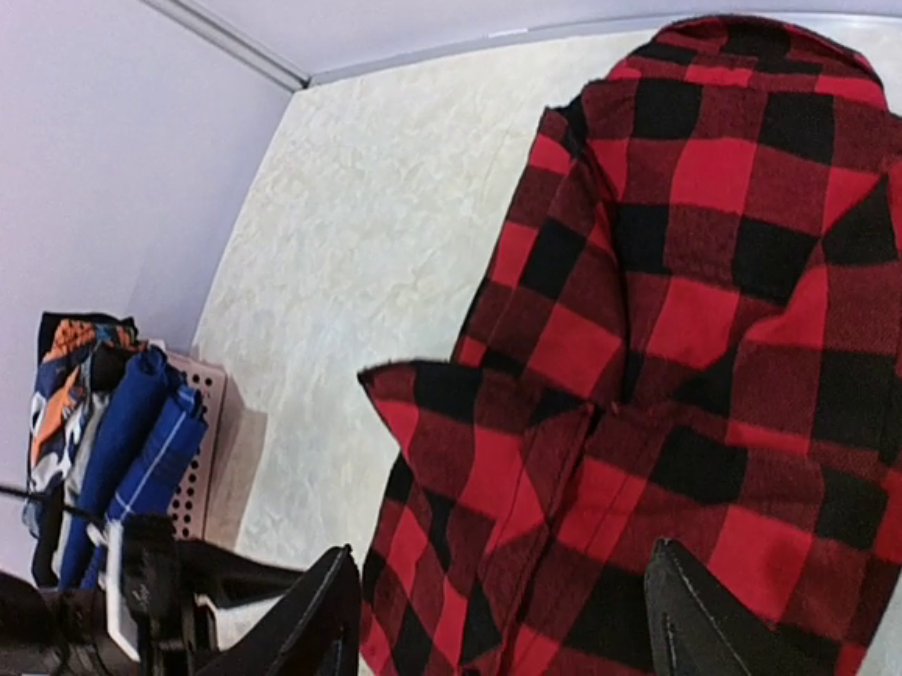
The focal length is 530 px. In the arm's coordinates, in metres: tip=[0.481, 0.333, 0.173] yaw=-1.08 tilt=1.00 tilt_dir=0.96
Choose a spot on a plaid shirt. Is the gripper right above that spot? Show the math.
Plaid shirt: at (724, 339)
Where the gripper would land: (699, 532)
Gap right in the image ≈ 0.020 m
Gap up in the image ≈ 0.084 m
Image right, in the arm's axes = (cos(yaw), sin(yaw)) = (cos(-1.08), sin(-1.08)) = (0.471, -0.882)
Image up, in the arm's axes = (-sin(yaw), cos(yaw)) = (0.882, 0.471)
Move = gap right × image right + gap up × image up = 0.020 × (0.471, -0.882) + 0.084 × (0.882, 0.471) = (0.084, 0.022) m
New position = tip + move = (0.481, 0.333) + (0.084, 0.022) = (0.565, 0.355) m
Distance to move = √(0.084² + 0.022²) = 0.087 m
Lined up (within 0.02 m)? 0.087 ≥ 0.02, so no
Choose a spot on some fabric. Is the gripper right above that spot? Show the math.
Fabric: at (145, 492)
Where the gripper would land: (699, 532)
Gap right in the image ≈ -0.403 m
Gap up in the image ≈ 0.015 m
Image right, in the arm's axes = (cos(yaw), sin(yaw)) = (cos(-1.08), sin(-1.08)) = (0.471, -0.882)
Image up, in the arm's axes = (-sin(yaw), cos(yaw)) = (0.882, 0.471)
Move = gap right × image right + gap up × image up = -0.403 × (0.471, -0.882) + 0.015 × (0.882, 0.471) = (-0.177, 0.363) m
New position = tip + move = (0.481, 0.333) + (-0.177, 0.363) = (0.304, 0.696) m
Distance to move = √((-0.177)² + 0.363²) = 0.404 m
Lined up (within 0.02 m)? 0.404 ≥ 0.02, so no
